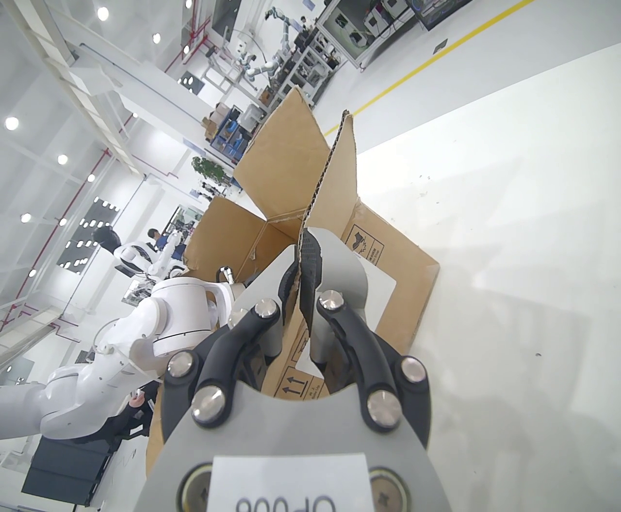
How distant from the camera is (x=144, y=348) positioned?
0.953 ft

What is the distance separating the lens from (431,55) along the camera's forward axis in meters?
1.845

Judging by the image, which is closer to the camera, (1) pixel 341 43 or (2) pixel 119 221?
(1) pixel 341 43

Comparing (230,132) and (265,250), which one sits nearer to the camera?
(265,250)

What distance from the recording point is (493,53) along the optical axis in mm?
1253

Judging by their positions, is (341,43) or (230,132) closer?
(341,43)

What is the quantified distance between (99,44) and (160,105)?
5.278 feet

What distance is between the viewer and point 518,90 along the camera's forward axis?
1.005 feet

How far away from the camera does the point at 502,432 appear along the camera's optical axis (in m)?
0.179

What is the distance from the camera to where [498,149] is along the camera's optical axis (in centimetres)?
30.1

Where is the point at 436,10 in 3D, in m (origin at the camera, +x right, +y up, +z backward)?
(1.246, 2.205, -1.918)

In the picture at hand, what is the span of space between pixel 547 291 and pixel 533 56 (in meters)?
1.610

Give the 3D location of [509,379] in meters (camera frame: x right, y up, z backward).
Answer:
(0.186, -0.116, -0.193)

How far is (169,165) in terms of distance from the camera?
743.5 centimetres

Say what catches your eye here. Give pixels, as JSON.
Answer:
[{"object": "cardboard", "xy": [333, 187]}]

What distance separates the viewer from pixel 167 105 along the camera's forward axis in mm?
5758

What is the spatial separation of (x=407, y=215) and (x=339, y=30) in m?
3.850

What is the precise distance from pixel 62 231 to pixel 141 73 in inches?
189.82
